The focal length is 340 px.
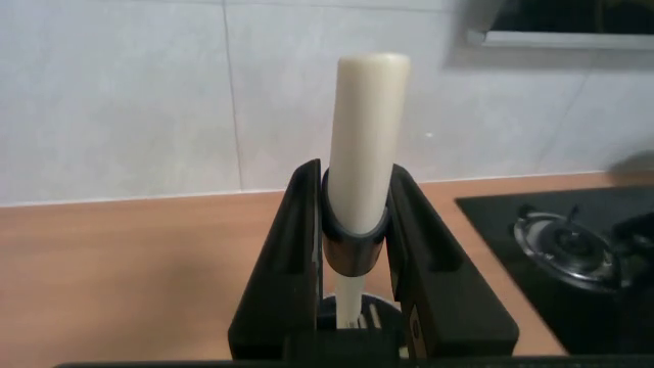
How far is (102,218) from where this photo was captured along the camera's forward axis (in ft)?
2.073

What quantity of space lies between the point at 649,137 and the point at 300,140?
3.242 ft

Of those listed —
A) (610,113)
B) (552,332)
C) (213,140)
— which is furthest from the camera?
(610,113)

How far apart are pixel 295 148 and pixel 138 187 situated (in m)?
0.351

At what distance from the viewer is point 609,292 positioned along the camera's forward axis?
63.4 centimetres

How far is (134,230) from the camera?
0.619m

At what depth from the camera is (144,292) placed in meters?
0.524

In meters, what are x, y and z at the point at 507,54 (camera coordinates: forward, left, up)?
(0.668, -0.367, 0.271)

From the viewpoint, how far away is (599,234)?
2.479 feet

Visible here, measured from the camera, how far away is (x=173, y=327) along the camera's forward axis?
1.597 feet

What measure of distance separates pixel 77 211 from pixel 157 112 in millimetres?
252

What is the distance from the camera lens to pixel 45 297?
0.500 metres

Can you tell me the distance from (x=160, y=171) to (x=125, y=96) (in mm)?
171

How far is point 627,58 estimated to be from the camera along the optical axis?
73.4cm

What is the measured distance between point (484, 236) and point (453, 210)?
0.093 m

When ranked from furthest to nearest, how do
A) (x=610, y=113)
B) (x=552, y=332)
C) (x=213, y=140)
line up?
(x=610, y=113), (x=213, y=140), (x=552, y=332)

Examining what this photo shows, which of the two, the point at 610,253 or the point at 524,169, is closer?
the point at 610,253

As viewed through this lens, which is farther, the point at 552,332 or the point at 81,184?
the point at 81,184

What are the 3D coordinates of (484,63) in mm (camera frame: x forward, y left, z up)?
(672, -322, 253)

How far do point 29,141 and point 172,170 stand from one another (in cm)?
25.0

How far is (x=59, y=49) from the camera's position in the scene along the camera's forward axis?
523 millimetres

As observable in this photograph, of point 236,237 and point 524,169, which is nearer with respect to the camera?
point 236,237

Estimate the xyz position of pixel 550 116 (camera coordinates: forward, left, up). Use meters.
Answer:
(0.799, -0.544, 0.175)
